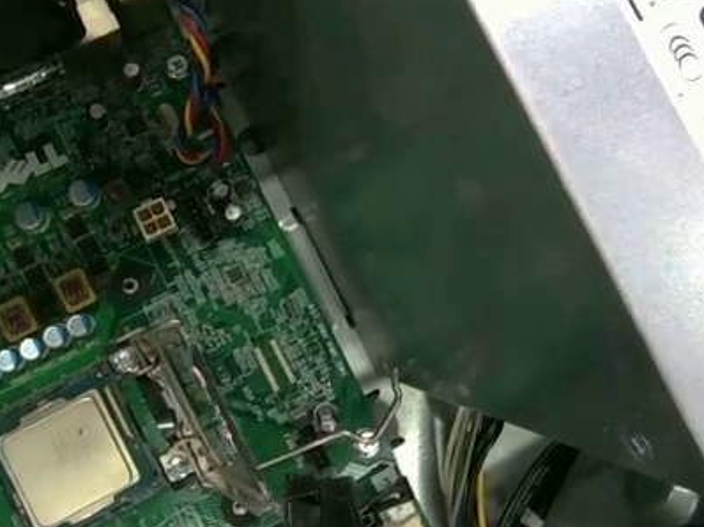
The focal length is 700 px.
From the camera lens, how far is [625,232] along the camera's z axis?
89 millimetres

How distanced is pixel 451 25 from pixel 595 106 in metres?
0.021

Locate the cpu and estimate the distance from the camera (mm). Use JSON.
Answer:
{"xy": [68, 458], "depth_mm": 197}

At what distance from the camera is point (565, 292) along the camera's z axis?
10.1 centimetres

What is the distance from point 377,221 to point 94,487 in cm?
11.6

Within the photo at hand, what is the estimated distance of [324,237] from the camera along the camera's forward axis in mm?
215

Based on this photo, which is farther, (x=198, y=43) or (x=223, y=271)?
(x=223, y=271)

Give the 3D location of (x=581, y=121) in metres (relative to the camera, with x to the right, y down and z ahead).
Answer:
(0.028, -0.018, 0.089)

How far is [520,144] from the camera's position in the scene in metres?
0.092

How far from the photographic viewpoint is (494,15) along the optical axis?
0.285 ft

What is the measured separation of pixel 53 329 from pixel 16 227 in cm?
3.4

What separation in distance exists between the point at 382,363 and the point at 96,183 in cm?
10.5

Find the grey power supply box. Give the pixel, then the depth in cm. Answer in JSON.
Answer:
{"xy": [561, 149], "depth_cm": 8.8}

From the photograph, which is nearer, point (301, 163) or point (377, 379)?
point (301, 163)

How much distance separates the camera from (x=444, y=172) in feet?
0.381

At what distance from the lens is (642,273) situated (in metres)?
0.090

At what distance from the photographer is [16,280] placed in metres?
0.202

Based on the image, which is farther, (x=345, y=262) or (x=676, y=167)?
(x=345, y=262)

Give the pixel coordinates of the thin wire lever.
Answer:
(390, 416)

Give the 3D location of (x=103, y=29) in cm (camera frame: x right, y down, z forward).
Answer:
(-6.8, -6.4, 18.2)
